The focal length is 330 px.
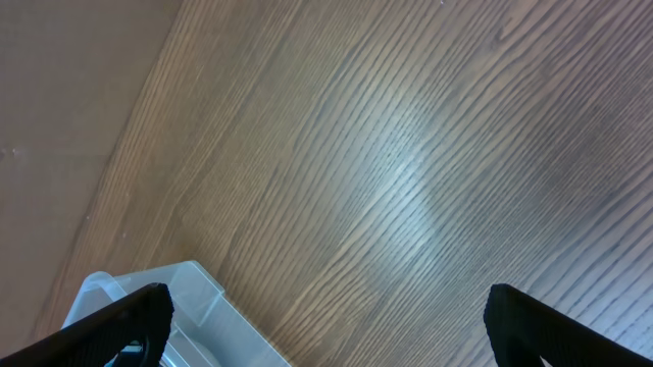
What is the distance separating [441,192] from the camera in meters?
0.34

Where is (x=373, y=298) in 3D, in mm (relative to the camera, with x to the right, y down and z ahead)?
(57, 131, 373)

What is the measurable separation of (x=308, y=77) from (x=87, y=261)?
0.50m

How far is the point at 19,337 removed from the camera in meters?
0.63

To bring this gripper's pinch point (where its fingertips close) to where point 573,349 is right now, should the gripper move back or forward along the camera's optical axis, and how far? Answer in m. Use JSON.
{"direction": "back", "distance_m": 0.033}

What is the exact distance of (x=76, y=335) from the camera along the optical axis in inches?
2.57

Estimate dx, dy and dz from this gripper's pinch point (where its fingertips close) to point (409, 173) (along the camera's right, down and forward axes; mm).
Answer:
(91, -44, 256)

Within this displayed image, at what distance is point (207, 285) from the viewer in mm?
454

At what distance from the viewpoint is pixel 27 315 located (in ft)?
2.00

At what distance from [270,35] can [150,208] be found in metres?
0.31

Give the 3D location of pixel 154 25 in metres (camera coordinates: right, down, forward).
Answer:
(-0.231, -0.213, 0.448)

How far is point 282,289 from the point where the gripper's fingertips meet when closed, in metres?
0.34

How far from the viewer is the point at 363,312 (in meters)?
0.38

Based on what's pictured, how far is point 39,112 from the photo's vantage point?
411 millimetres

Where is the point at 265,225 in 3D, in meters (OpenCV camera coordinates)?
(-0.073, 0.056, 0.422)

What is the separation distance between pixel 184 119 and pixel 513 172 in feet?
1.36

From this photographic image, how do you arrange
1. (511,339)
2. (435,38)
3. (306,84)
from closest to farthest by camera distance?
(511,339)
(435,38)
(306,84)

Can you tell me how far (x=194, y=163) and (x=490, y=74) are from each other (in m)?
0.38

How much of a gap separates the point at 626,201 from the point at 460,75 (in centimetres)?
18.0

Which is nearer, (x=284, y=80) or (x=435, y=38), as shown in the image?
(x=435, y=38)

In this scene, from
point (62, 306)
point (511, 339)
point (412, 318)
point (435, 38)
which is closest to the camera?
point (511, 339)

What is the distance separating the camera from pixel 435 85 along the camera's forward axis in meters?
0.34

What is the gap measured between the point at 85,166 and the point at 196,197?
19.8 cm

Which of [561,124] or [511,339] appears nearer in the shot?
[511,339]

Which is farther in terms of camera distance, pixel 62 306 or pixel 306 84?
pixel 62 306

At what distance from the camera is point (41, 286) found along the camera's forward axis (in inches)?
23.31

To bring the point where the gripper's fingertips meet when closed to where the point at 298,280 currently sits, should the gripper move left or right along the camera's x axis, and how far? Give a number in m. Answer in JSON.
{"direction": "left", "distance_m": 0.031}
